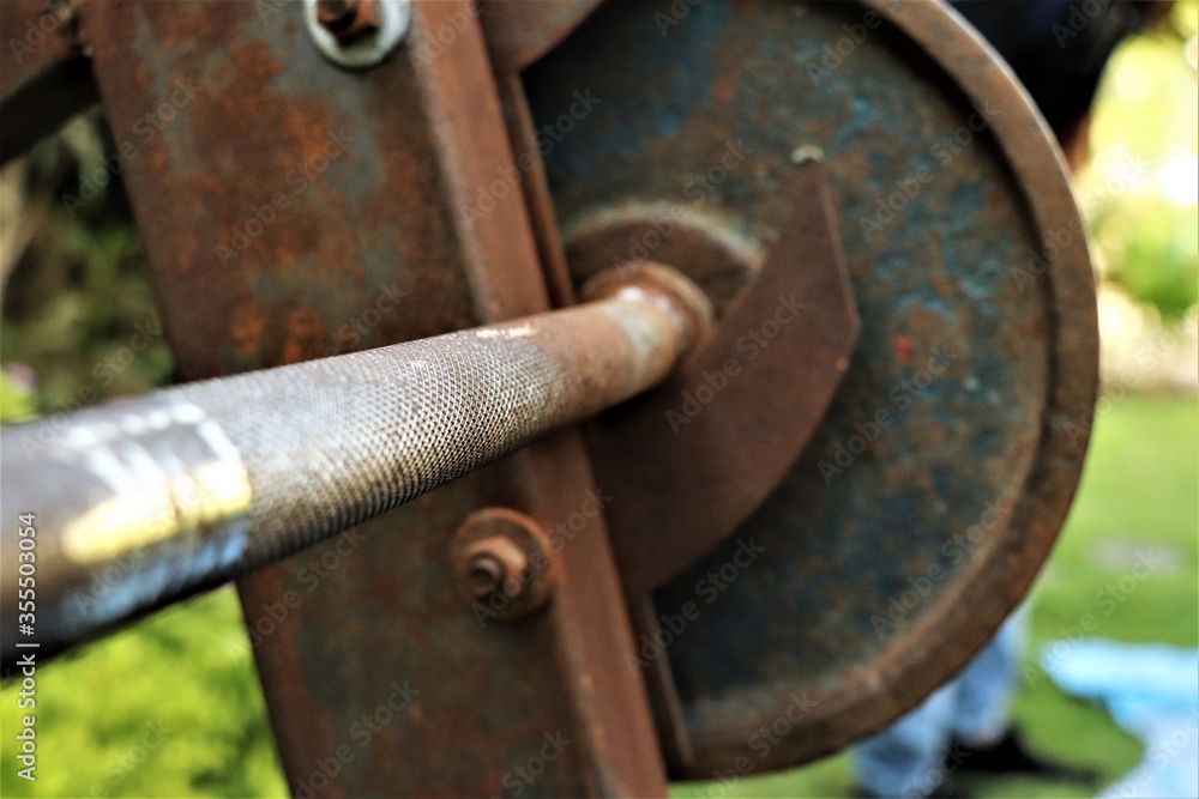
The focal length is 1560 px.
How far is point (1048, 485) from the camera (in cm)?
133.5
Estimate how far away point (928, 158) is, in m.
1.34
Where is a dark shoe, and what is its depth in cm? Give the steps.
Pixel: (1012, 761)
Opposite edges: (949, 752), (1098, 775)
Apparent size = √((1098 − 949)² + (775 − 752)²) = 151 px
Real size ≈ 25.0 cm
Depth = focal length × real size ÷ apparent size = 1560 × 25.0 ÷ 151 = 258.3 cm
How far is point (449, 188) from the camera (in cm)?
119.6
